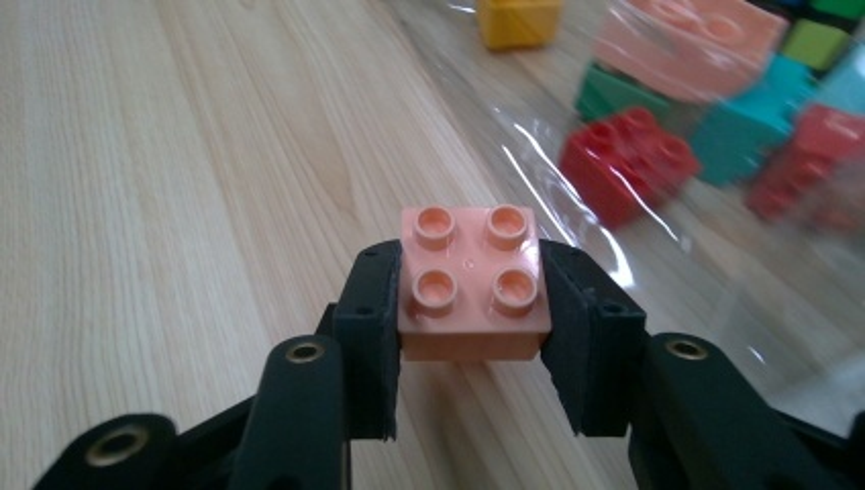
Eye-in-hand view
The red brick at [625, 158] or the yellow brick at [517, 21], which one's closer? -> red brick
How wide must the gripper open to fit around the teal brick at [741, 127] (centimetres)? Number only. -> 2.1
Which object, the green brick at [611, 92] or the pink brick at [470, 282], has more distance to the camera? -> green brick
